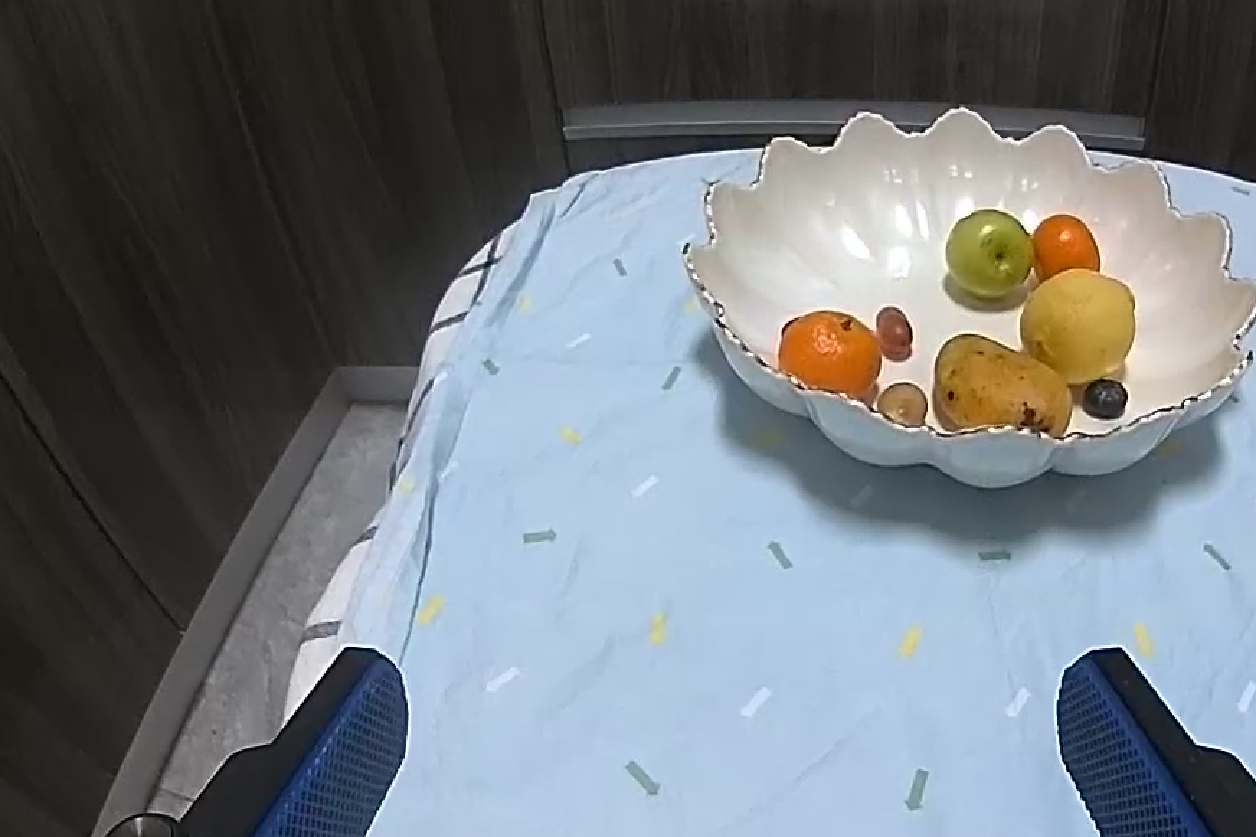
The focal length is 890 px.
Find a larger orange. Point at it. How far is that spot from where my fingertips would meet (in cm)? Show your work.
Where the fingertips would meet: pixel (731, 647), depth ~ 13.1 cm
Larger orange: pixel (830, 355), depth ~ 39.7 cm
Ahead = object depth - fingertip depth = 39.7 - 13.1 = 26.6 cm
Right of the fingertips ~ 4.4 cm
Down from the fingertips ~ -6.2 cm
Total distance = sqrt(ahead**2 + right**2 + down**2) = sqrt(26.6**2 + 4.4**2 + (-6.2)**2) = 27.7 cm
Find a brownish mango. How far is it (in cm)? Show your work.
Location: (998, 388)
Edges: (934, 381), (1069, 389)
Size in pixels = sqrt((1069 - 934)**2 + (389 - 381)**2) = 135 px
Actual size ~ 6.1 cm
Distance = focal length * actual size / size in pixels = 890 * 6.1 / 135 = 40.2 cm
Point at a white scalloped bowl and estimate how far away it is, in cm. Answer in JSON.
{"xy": [844, 222], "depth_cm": 50.5}
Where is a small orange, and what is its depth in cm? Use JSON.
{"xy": [1063, 247], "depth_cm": 45.1}
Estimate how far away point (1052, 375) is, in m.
0.377
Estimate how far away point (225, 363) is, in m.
0.875
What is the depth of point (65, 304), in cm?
62.3
